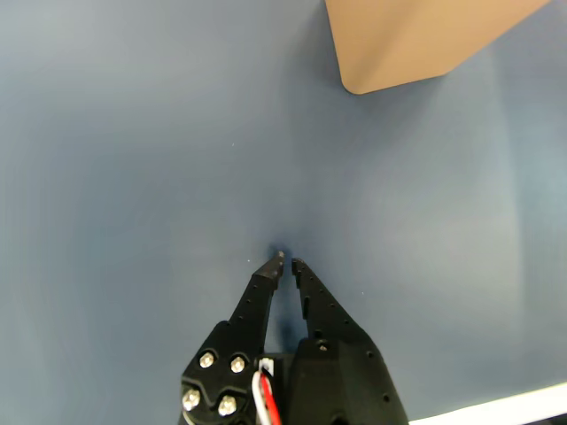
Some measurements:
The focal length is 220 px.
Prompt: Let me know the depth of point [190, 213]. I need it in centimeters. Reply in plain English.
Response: From where the picture was taken, point [190, 213] is about 14.3cm away.

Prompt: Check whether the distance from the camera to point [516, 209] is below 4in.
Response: No.

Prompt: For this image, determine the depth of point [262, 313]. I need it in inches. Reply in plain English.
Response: The range from the camera to point [262, 313] is 3.6in.

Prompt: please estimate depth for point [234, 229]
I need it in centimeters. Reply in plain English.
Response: Point [234, 229] has a depth from the camera of 14.3cm.

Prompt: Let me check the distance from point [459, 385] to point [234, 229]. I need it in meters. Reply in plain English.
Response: Taking depth into account, point [459, 385] and point [234, 229] are 0.186m apart.

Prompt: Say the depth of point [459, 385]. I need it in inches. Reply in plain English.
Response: Seen from the camera, point [459, 385] lies at a depth of 5.8in.

